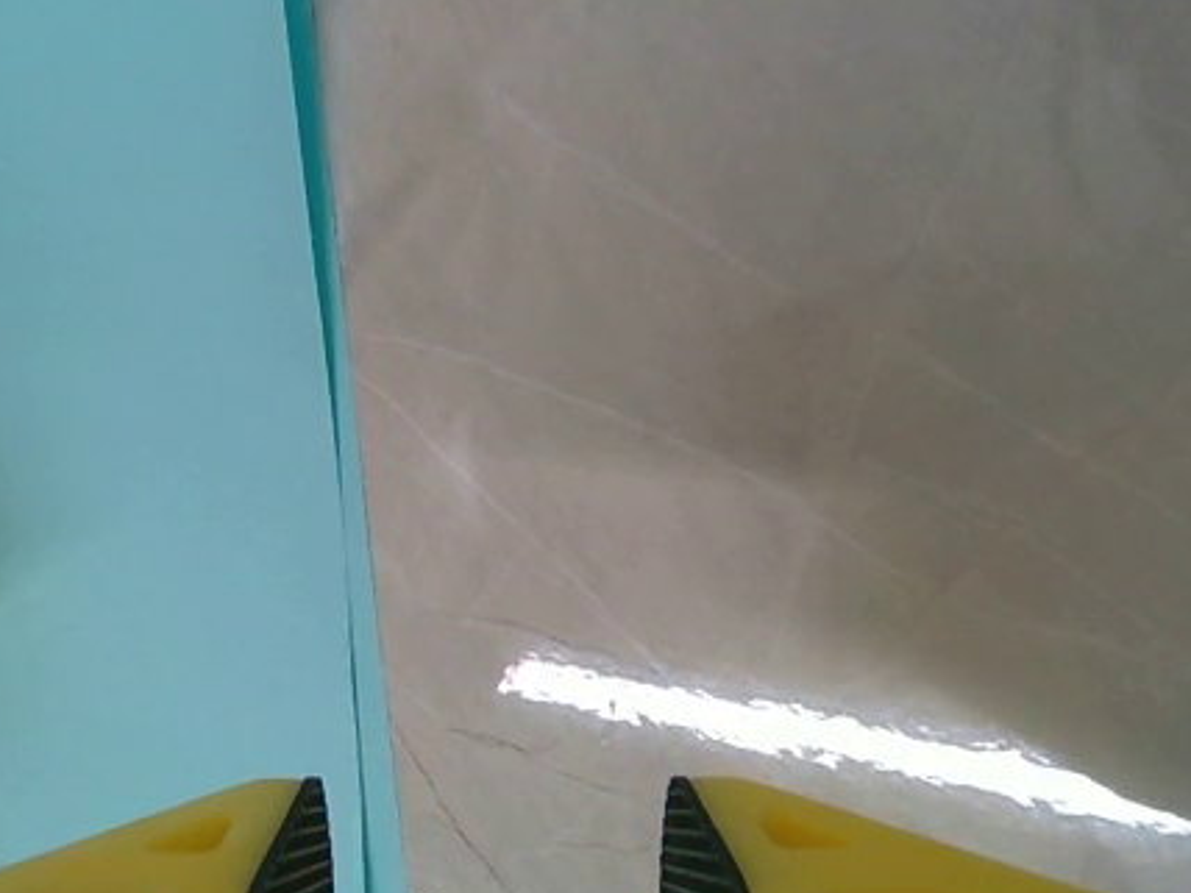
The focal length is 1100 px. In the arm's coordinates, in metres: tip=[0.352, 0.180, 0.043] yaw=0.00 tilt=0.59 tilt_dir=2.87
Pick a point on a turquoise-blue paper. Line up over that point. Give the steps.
Turquoise-blue paper: at (54, 109)
Where the gripper would land: (650, 670)
Gap right in the image ≈ -0.081 m
Gap up in the image ≈ 0.058 m
Image right, in the arm's axes = (cos(yaw), sin(yaw)) = (cos(0.00), sin(0.00)) = (1.000, 0.000)
Image up, in the arm's axes = (-sin(yaw), cos(yaw)) = (0.000, 1.000)
Move = gap right × image right + gap up × image up = -0.081 × (1.000, 0.000) + 0.058 × (0.000, 1.000) = (-0.081, 0.058) m
New position = tip + move = (0.352, 0.180) + (-0.081, 0.058) = (0.271, 0.238) m
Length of the move = √((-0.081)² + 0.058²) = 0.100 m
Lined up before the move (within 0.02 m)? 0.100 ≥ 0.02, so no
